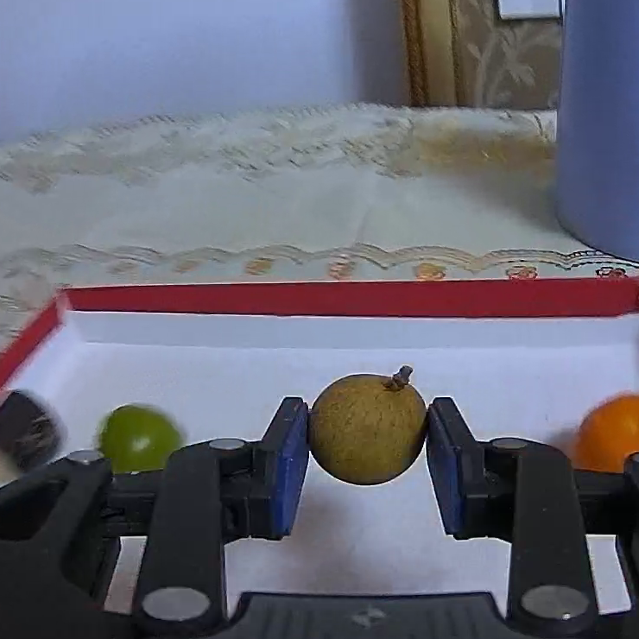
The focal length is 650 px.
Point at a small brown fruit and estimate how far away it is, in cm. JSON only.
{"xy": [365, 428], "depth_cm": 12.7}
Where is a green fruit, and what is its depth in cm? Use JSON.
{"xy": [140, 436], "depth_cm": 23.5}
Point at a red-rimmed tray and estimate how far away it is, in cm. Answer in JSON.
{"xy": [348, 294], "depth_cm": 30.6}
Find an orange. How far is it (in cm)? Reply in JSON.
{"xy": [632, 428], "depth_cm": 20.2}
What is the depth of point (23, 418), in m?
0.25
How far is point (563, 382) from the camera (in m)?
0.27
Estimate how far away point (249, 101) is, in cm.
100.4
